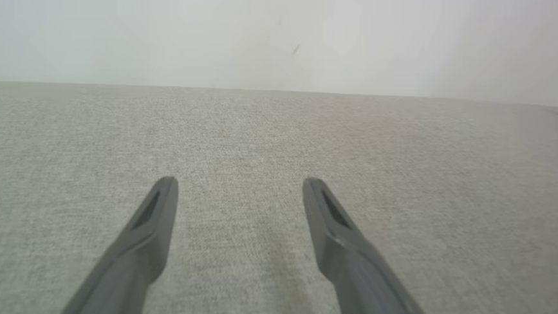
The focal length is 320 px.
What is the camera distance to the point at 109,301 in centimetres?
6.0

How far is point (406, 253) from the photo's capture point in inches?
5.40

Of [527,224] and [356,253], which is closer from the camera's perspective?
[356,253]

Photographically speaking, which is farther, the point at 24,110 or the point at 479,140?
the point at 479,140

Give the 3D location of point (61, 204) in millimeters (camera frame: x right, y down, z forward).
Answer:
(-89, 20, 116)

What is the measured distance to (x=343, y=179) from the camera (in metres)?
0.173

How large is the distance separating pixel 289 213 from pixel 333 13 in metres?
0.410

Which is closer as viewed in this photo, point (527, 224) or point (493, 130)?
point (527, 224)

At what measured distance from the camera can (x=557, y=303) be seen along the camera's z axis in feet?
0.441

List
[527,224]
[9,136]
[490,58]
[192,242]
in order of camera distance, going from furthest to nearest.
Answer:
1. [490,58]
2. [527,224]
3. [9,136]
4. [192,242]

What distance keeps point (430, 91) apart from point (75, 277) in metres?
0.643

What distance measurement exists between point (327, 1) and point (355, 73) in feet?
0.424

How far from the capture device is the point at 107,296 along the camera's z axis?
0.060 meters

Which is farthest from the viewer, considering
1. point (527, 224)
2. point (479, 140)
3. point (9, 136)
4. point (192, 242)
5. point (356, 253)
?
point (479, 140)

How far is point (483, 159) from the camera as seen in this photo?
0.770 feet

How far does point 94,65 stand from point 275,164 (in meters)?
0.345

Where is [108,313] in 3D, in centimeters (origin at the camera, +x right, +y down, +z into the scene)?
(-3.4, 3.2, 5.8)

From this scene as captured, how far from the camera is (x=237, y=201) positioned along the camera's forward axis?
0.460 feet

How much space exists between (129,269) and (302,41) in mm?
458

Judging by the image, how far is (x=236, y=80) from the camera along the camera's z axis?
18.54 inches

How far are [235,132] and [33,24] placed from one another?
33.8cm

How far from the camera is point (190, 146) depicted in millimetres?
171

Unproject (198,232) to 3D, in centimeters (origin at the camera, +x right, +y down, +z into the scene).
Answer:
(-3.2, 3.0, 12.0)
